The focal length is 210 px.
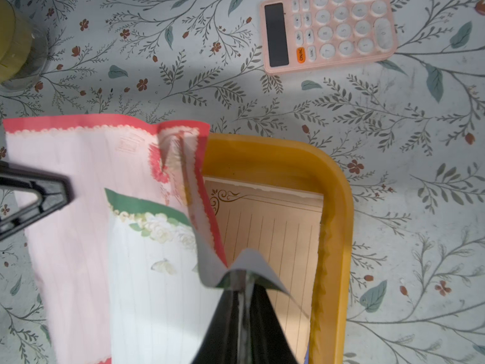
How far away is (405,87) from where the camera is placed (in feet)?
0.728

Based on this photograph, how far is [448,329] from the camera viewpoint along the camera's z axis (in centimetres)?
19.5

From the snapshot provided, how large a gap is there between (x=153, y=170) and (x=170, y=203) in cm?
2.0

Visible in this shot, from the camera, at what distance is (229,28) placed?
0.883ft

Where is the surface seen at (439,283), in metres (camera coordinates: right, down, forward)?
(0.188, 0.090, 0.200)

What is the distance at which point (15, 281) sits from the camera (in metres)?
0.293

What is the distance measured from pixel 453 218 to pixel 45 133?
341 mm

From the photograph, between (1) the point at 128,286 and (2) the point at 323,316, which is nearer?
(1) the point at 128,286

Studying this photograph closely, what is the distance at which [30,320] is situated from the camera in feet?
0.924

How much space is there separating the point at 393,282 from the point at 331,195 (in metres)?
0.110

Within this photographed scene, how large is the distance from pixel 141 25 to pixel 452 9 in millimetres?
378

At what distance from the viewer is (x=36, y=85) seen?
0.321 metres

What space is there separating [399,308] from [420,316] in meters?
0.019

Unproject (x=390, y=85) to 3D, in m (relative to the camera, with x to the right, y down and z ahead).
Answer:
(0.161, -0.099, 0.225)

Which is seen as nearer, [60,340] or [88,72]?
[60,340]

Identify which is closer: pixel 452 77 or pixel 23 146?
pixel 23 146

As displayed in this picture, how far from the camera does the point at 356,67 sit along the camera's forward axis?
0.233m

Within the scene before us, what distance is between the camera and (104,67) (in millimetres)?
301

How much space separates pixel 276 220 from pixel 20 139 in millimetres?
201

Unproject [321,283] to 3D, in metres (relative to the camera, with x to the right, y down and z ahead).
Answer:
(0.072, 0.086, 0.195)

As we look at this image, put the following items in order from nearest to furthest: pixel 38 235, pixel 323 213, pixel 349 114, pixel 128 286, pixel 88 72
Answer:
pixel 128 286
pixel 38 235
pixel 323 213
pixel 349 114
pixel 88 72

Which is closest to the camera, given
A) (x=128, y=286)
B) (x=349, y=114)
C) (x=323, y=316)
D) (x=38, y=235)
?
(x=128, y=286)

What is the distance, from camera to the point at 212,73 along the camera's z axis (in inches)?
10.54
